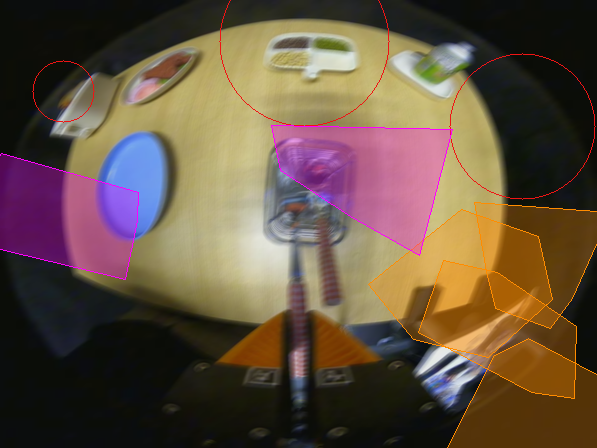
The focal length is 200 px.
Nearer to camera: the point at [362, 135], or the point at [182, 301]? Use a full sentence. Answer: Of the point at [362, 135] and the point at [182, 301], the shallower in depth is the point at [362, 135].
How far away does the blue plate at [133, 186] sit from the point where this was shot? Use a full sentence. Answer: From where the picture was taken, the blue plate at [133, 186] is about 10.7 inches away.
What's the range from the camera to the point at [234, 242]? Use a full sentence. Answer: The range from the camera to the point at [234, 242] is 11.2 inches.
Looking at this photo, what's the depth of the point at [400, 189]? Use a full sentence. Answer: The camera is separated from the point at [400, 189] by 10.2 inches.
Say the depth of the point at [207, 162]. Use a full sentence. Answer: The estimated depth of the point at [207, 162] from the camera is 10.6 inches.
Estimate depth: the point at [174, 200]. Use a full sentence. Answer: The estimated depth of the point at [174, 200] from the camera is 11.0 inches.
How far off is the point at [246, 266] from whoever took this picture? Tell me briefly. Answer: The point at [246, 266] is at a depth of 11.4 inches.
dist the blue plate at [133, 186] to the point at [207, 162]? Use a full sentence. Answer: The actual distance between the blue plate at [133, 186] and the point at [207, 162] is close to 6.5 inches.
